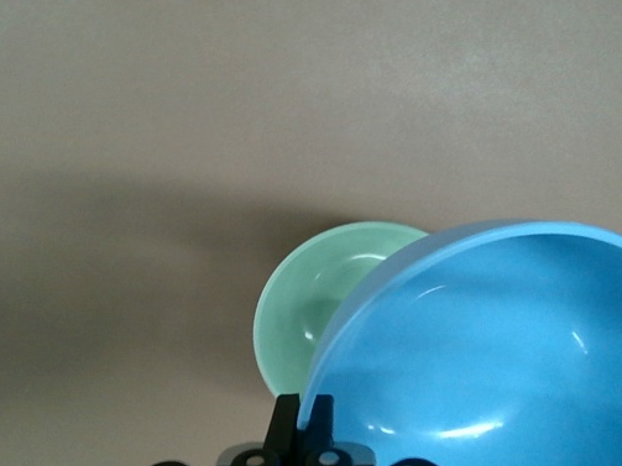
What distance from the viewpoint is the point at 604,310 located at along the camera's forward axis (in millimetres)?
151

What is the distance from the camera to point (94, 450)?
355 mm

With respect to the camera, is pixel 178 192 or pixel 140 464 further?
pixel 140 464

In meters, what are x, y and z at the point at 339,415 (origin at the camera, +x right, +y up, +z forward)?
(0.010, -0.065, 0.168)

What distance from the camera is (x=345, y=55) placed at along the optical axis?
0.286 meters

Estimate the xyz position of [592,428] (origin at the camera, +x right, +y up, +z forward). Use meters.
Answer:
(0.097, -0.067, 0.157)

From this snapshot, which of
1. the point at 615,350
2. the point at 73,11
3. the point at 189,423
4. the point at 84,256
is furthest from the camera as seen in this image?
the point at 189,423

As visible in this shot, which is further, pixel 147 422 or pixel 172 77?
pixel 147 422

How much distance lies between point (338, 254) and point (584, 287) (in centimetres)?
14.9

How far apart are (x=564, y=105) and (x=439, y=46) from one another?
0.086 m

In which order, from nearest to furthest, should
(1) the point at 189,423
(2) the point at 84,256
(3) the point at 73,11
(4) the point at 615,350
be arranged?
(4) the point at 615,350 < (3) the point at 73,11 < (2) the point at 84,256 < (1) the point at 189,423

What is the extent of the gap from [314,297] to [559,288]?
0.531ft

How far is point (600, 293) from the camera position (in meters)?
0.149

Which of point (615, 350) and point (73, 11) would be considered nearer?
point (615, 350)

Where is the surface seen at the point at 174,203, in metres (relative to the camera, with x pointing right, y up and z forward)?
(-0.086, 0.019, 0.310)

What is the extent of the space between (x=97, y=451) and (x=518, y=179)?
354 mm

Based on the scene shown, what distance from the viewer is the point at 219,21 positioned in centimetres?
28.4

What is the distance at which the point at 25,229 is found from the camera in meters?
0.317

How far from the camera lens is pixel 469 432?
0.174 metres

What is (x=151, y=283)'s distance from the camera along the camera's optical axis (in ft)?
1.061

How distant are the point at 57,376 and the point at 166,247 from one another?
12.6 cm

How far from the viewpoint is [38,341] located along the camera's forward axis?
33.6 cm

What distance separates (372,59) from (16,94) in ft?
0.708
